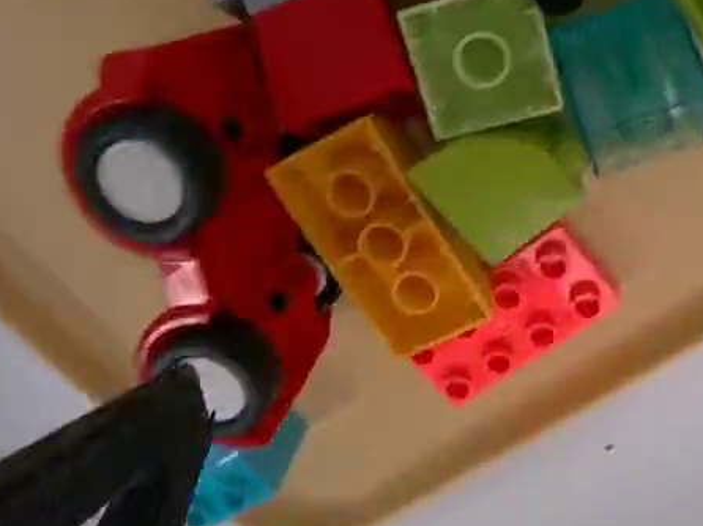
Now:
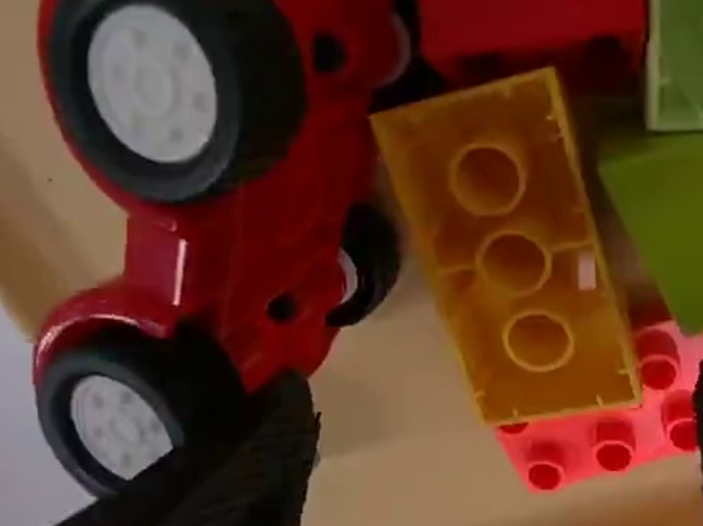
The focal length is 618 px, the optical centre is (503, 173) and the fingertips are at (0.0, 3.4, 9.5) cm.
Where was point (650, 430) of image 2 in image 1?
[517, 339]
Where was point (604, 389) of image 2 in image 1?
[467, 316]
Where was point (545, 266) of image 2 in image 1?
[403, 242]
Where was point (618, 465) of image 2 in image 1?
[502, 369]
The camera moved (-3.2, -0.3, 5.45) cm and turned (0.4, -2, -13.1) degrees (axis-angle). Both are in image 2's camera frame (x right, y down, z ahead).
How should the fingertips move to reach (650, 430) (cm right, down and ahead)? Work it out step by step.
Same point in image 1: (517, 339)
Lens distortion: small
Without the rotation = (517, 339) rotated by (-0.4, 2, 13.1) degrees = (500, 345)
Disparity in x = 500 − 650 = -150 px
Pixels from centre = 500 − 503 = -3 px
Depth = (focal length × move right − pixels from centre × move ahead) / disparity = (618 × (-3.2) − (-3) × 5.45) / (-150) = (-1977.6 − (-16.35)) / (-150) = -1961.25 / (-150) = 13.1 cm
Right of the camera = (x − centre x) × depth / focal length = (650 − 503) × 13.1 / 618 = 3.1 cm
Down from the camera = (y − centre y) × depth / focal length = (430 − 173) × 13.1 / 618 = 5.4 cm
From the fingertips = (right, down, depth) − fingertips = (3.1, 5.4, 13.1) − (0.0, 3.4, 9.5) = (3.1, 2.0, 3.6) cm
If I closed now, would that point be between the fingertips? no
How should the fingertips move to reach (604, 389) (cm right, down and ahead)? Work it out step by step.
Same point in image 1: (467, 316)
Lens distortion: small
Without the rotation = (467, 316) rotated by (-0.4, 2, 13.1) degrees = (456, 311)
Disparity in x = 456 − 604 = -148 px
Pixels from centre = 456 − 503 = -47 px
Depth = (focal length × move right − pixels from centre × move ahead) / disparity = (618 × (-3.2) − (-47) × 5.45) / (-148) = (-1977.6 − (-256.15)) / (-148) = -1721.45 / (-148) = 11.6 cm
Right of the camera = (x − centre x) × depth / focal length = (604 − 503) × 11.6 / 618 = 1.9 cm
Down from the camera = (y − centre y) × depth / focal length = (389 − 173) × 11.6 / 618 = 4.1 cm
From the fingertips = (right, down, depth) − fingertips = (1.9, 4.1, 11.6) − (0.0, 3.4, 9.5) = (1.9, 0.7, 2.1) cm
If I closed now, would that point be between the fingertips? no
